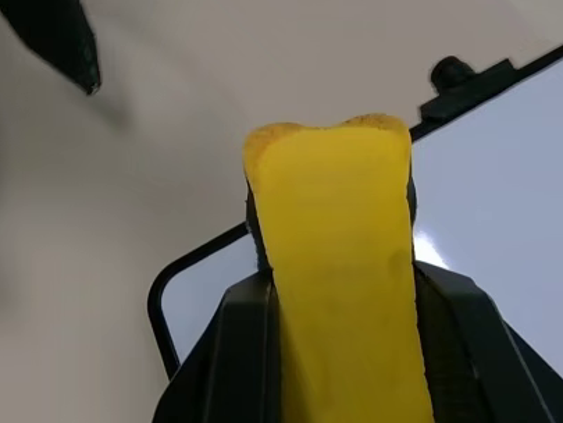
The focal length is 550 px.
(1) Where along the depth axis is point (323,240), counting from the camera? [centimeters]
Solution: 9.0 cm.
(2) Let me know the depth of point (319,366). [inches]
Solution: 3.3 in.
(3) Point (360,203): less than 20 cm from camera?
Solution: Yes.
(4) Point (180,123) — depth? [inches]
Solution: 10.2 in.
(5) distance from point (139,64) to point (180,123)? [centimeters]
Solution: 4.5 cm.
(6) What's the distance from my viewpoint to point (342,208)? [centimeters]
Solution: 9.2 cm.
